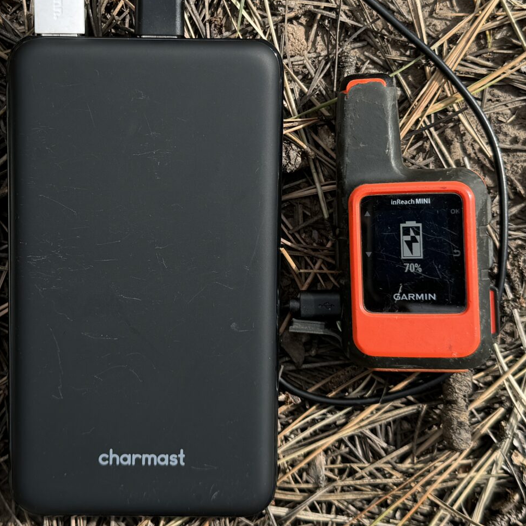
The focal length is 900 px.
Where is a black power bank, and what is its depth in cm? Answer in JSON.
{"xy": [142, 276], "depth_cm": 29.9}
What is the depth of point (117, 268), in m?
0.30
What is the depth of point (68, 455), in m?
0.30
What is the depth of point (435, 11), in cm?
33.2
